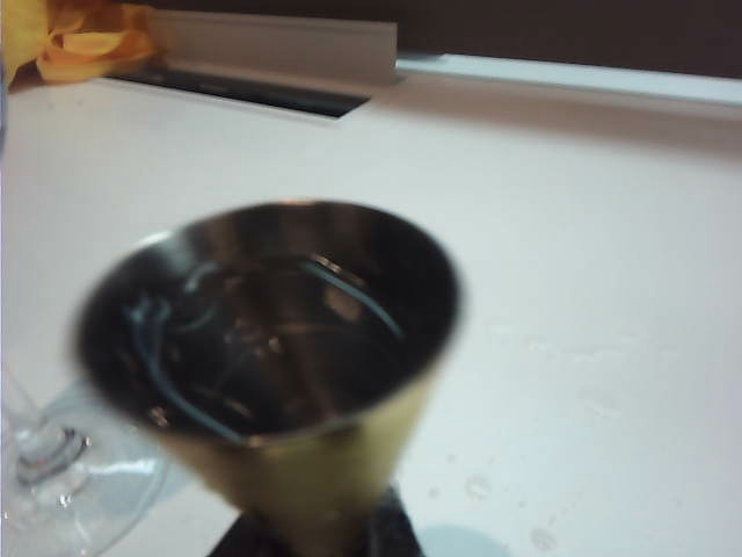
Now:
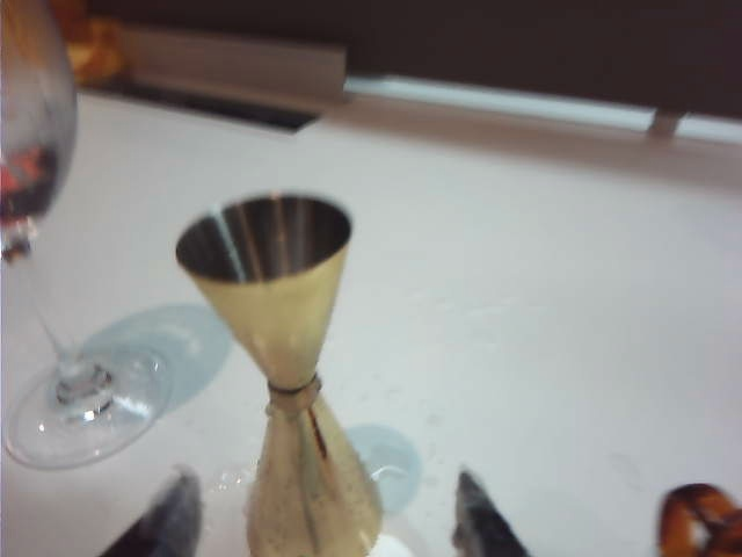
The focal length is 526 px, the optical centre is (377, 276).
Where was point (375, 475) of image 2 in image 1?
out of view
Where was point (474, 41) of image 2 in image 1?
[556, 4]
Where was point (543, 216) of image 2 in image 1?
[659, 222]
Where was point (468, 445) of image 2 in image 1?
out of view
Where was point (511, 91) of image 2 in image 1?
[600, 65]
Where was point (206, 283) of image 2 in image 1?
moved
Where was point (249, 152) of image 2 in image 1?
[286, 143]
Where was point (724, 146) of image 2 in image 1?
out of view
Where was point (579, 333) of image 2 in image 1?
out of view
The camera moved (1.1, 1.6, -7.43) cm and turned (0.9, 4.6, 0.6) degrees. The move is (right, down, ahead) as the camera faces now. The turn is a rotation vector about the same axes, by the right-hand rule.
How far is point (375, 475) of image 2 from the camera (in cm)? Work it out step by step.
In image 1: out of view, so can't triangulate
Depth ≈ 21.5 cm
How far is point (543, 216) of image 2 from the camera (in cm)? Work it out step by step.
In image 1: (659, 222)
Lens distortion: small
With the camera's turn undone = (659, 222) rotated by (-0.9, -4.6, -0.6) degrees = (606, 230)
Parallax in x = 606 - 543 = 63 px
Pixels from centre = 606 - 377 = 229 px
Depth = (focal length * move right - pixels from centre * move ahead) / parallax = (526 * 1.1 - 229 * (-7.43)) / 63 = (578.6 - (-1701.47)) / 63 = 2280.07 / 63 = 36.2 cm
